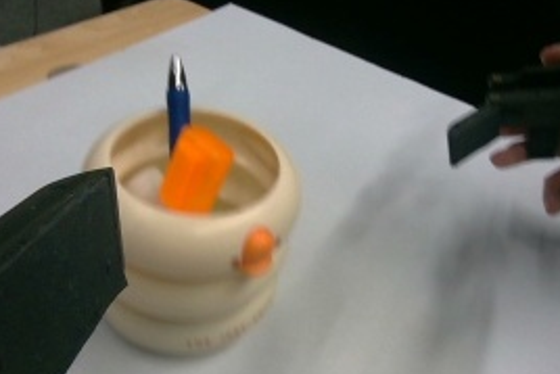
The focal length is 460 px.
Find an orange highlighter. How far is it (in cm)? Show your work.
Location: (201, 164)
Opposite edges: (170, 161), (222, 182)
Size in pixels = √((222 - 170)² + (182 - 161)²) = 56 px
Physical size ≈ 2.6 cm
Depth = focal length × physical size / size in pixels = 460 × 2.6 / 56 = 21.4 cm
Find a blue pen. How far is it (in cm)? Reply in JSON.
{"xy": [178, 92], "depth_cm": 22.1}
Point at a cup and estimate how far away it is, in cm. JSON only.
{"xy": [203, 258], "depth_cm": 18.3}
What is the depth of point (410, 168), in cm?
41.7
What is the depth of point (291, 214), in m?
0.21
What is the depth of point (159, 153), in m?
0.25
